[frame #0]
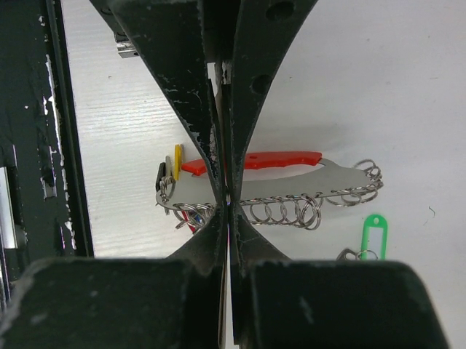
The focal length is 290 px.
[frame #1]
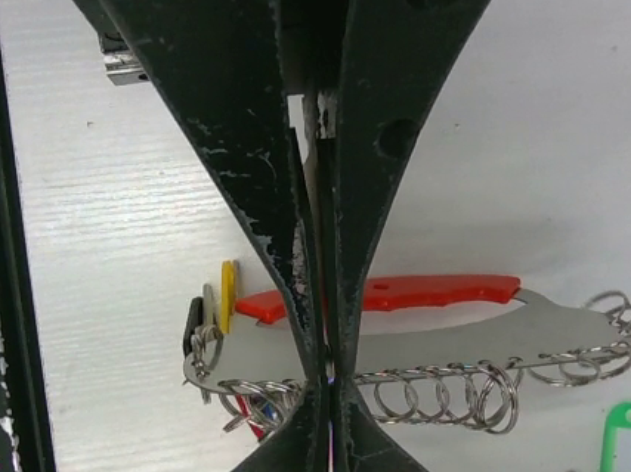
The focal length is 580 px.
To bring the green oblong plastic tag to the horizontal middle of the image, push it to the left.
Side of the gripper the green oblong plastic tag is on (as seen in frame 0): right
